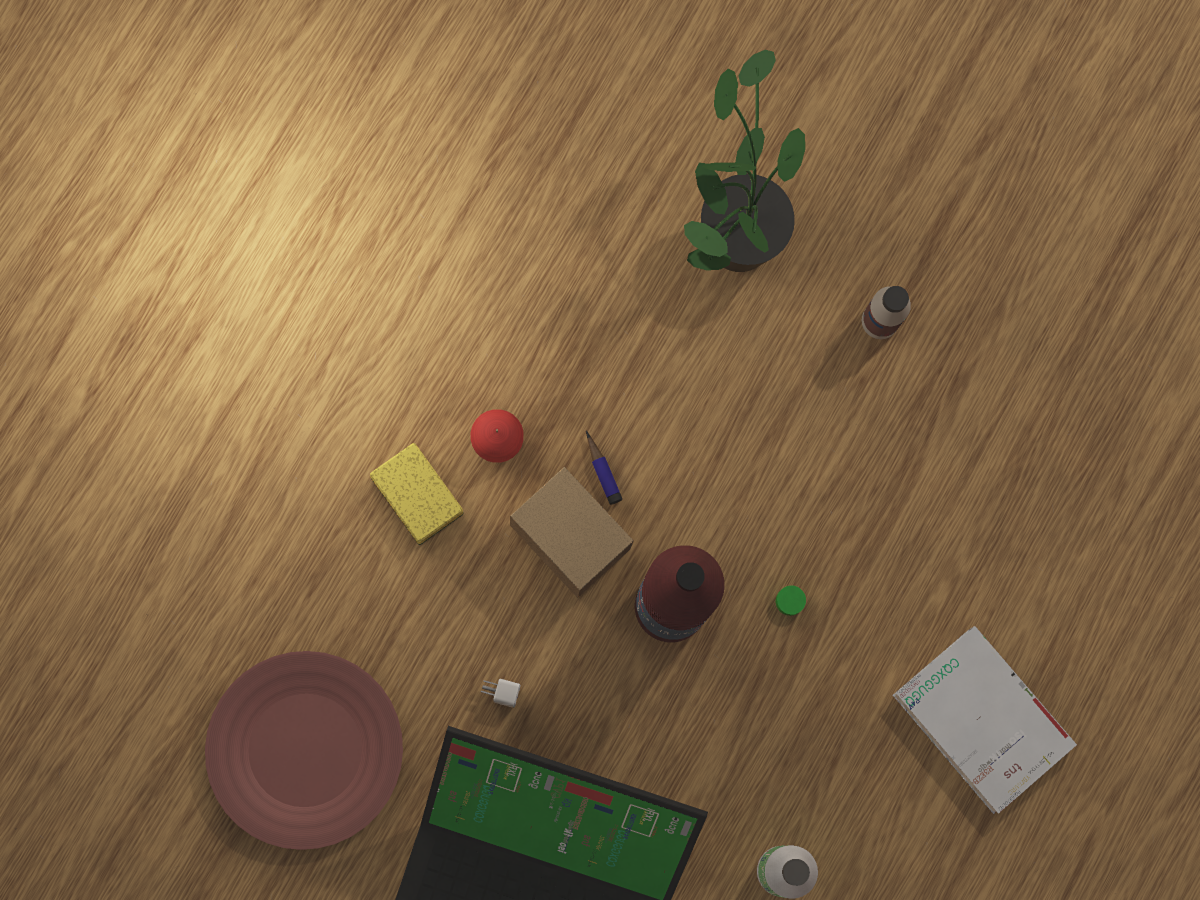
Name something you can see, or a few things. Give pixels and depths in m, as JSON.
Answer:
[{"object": "bottle", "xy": [787, 871], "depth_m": 2.600}, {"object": "sponge", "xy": [416, 493], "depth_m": 2.772}]

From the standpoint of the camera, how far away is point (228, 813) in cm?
270.7

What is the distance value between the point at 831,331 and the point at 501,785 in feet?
2.304

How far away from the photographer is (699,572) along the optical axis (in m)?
2.483

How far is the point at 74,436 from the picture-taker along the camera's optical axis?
279.6 centimetres

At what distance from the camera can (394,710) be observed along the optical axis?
8.973ft

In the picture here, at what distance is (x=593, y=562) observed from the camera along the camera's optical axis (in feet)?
8.893

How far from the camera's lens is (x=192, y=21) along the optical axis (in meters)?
2.892

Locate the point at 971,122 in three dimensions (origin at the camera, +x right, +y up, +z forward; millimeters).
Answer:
(470, 415, 2910)

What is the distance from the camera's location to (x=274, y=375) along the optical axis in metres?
2.818

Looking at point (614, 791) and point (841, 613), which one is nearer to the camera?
point (614, 791)

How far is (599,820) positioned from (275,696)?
42.4 centimetres

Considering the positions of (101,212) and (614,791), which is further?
(101,212)

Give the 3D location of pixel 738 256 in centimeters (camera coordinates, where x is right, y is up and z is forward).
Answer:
(16.6, 23.3, 276.2)

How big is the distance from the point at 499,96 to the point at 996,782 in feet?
3.424

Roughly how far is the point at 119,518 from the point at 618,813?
707 millimetres

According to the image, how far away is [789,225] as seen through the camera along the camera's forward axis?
9.091 ft
